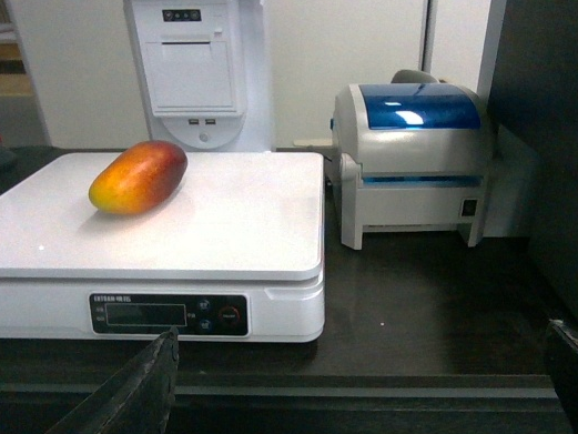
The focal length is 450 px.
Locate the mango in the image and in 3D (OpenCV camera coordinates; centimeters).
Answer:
(139, 178), at (-13.8, -3.6, 42.9)

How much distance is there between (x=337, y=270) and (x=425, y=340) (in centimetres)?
13.7

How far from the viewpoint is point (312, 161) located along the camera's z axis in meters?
0.576

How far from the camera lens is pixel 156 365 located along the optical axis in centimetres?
8.7

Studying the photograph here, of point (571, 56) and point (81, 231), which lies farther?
point (81, 231)

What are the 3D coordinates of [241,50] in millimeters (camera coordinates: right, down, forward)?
(-61, -217, 605)

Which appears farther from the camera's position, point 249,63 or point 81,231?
point 249,63

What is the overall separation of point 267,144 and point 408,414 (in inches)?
17.55

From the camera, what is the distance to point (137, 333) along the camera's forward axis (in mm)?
378

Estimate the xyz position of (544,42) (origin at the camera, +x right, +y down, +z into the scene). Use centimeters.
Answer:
(20.9, -14.3, 36.4)

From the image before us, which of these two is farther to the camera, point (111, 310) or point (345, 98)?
point (345, 98)

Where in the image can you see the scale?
[173, 244]

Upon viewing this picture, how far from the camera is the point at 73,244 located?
0.400 meters

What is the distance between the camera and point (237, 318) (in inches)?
14.55

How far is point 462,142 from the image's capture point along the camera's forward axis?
483 millimetres

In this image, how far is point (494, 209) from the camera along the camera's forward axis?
0.533 m

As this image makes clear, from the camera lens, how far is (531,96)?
1.285ft

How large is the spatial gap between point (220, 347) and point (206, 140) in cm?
36.0

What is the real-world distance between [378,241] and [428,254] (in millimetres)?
65
